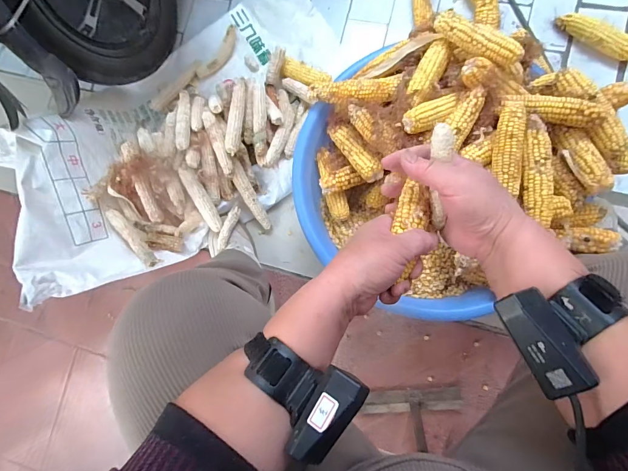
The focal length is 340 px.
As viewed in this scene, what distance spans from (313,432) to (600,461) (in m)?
0.20

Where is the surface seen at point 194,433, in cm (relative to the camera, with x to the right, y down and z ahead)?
(-8.5, 14.2, 24.9)

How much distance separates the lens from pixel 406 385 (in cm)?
70.9

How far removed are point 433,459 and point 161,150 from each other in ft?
2.25

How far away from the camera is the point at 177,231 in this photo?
72.9cm

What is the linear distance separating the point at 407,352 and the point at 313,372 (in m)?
0.49

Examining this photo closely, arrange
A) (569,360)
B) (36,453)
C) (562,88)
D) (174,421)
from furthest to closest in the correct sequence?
(36,453) > (562,88) > (174,421) > (569,360)

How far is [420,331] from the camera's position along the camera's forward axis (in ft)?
2.32

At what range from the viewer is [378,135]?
1.720 ft

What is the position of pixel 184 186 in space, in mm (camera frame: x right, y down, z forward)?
(-261, -100, 709)

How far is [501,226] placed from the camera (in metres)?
0.28

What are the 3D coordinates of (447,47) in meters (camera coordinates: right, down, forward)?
(0.207, -0.290, 0.524)

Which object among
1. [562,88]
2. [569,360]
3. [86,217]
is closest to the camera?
[569,360]

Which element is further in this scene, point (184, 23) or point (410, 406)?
point (184, 23)

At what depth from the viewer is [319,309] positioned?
0.934 feet

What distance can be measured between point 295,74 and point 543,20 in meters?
0.55

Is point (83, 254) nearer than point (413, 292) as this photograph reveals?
No

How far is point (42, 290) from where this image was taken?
2.100 feet

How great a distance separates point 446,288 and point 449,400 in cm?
25.2

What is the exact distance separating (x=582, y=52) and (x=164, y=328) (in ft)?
3.04

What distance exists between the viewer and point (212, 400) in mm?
256

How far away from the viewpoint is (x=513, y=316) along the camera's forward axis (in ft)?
0.76

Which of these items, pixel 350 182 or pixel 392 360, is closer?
pixel 350 182
